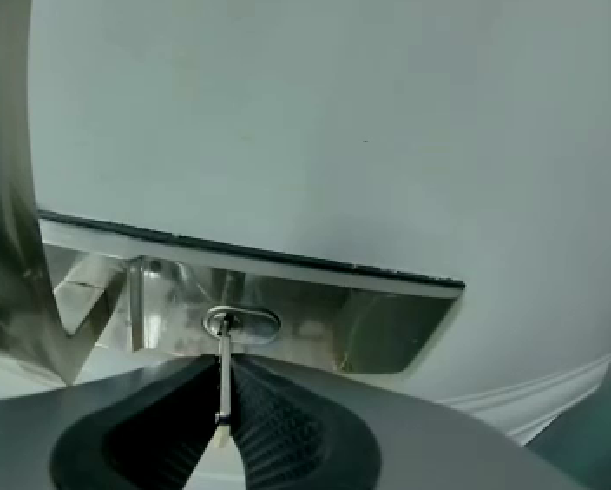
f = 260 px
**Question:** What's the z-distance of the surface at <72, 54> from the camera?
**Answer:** 6.1 centimeters

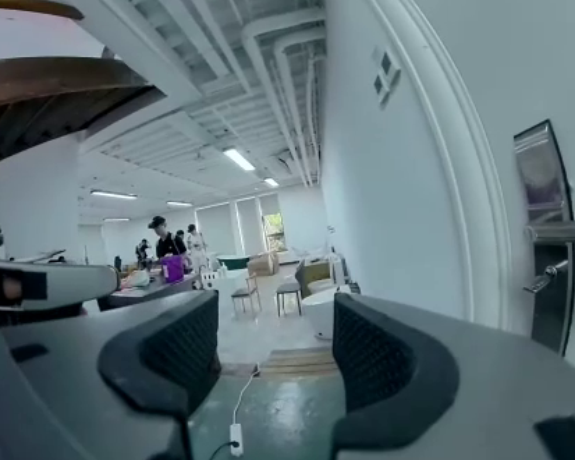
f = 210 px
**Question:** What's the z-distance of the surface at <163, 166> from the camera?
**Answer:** 288.5 centimeters

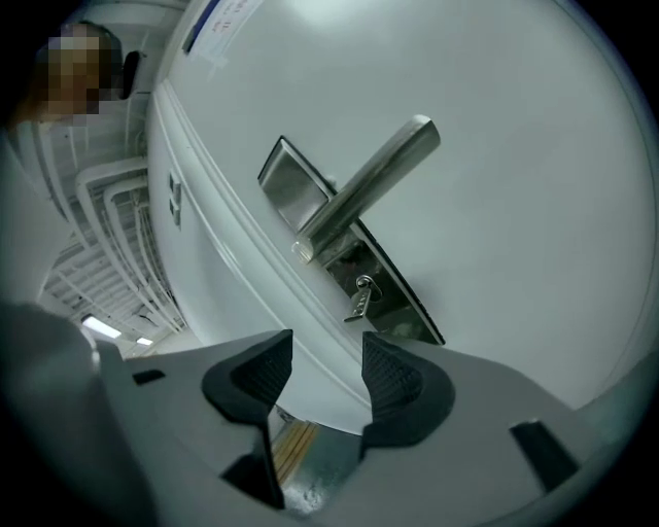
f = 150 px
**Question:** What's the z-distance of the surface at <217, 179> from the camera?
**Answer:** 23.2 centimeters

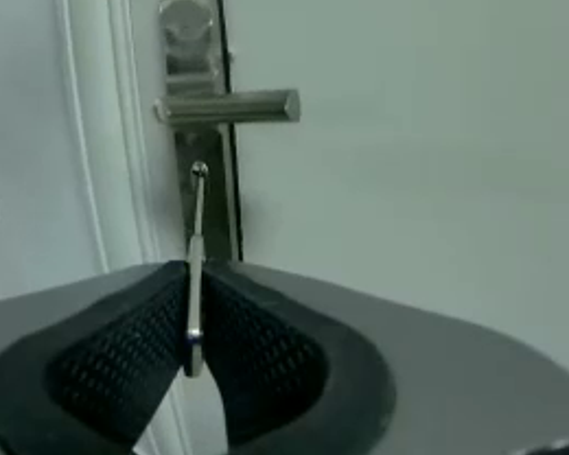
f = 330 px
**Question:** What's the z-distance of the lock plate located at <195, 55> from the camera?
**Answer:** 25.8 centimeters

